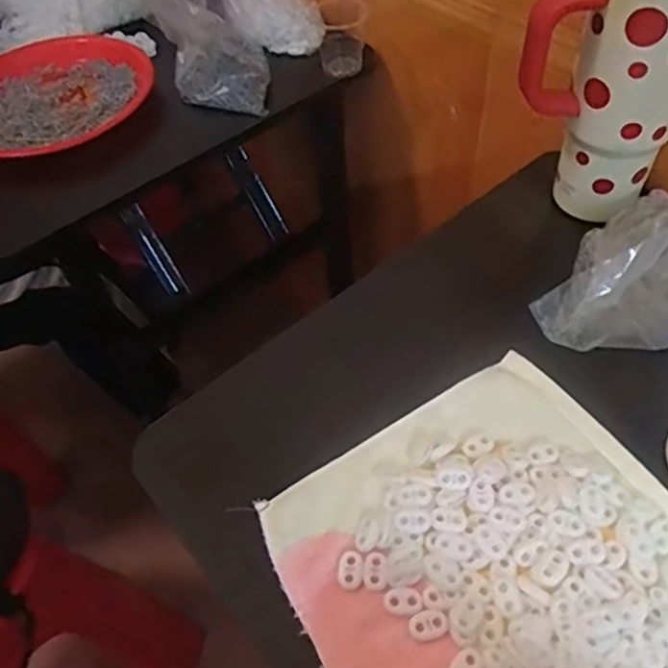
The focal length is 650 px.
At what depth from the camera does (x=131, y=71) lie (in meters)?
0.793

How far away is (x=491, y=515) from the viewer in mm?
407

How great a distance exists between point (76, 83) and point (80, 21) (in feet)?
0.440

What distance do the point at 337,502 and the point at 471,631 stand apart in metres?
0.111

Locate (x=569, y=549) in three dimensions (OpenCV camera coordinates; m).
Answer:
(0.139, 0.127, 0.391)

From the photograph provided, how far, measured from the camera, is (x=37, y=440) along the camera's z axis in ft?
4.064

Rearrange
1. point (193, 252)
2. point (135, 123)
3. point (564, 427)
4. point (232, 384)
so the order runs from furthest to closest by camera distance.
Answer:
point (193, 252)
point (135, 123)
point (232, 384)
point (564, 427)

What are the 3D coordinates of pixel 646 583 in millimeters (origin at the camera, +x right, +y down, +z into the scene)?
(180, 144, 382)

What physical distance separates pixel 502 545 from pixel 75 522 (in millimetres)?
1132

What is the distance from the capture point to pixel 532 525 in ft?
1.340

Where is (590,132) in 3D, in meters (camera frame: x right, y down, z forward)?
(0.199, -0.157, 0.507)

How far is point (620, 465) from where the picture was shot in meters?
0.433

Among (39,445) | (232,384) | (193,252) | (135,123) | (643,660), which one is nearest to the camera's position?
(643,660)

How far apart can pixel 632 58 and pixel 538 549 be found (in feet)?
1.102

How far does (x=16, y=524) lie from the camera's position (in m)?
0.724

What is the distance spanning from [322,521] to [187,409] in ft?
0.473

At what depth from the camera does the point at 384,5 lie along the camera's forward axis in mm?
776

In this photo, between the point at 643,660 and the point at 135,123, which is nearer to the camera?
the point at 643,660

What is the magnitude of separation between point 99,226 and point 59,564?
457 mm

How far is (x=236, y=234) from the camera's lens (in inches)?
38.96

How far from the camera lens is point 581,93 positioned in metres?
0.500
